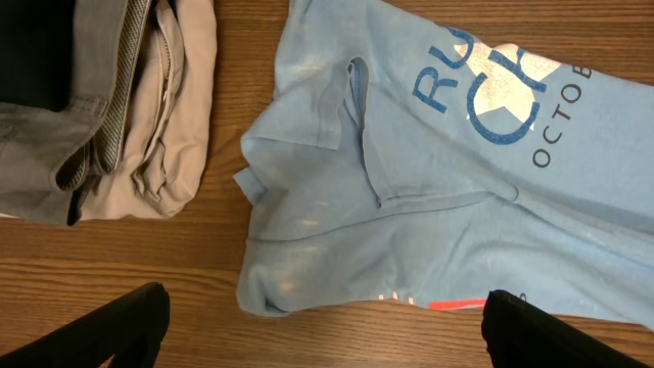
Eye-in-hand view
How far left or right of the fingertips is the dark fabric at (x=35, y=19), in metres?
left 0.150
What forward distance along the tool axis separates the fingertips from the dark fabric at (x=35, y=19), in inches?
4.7
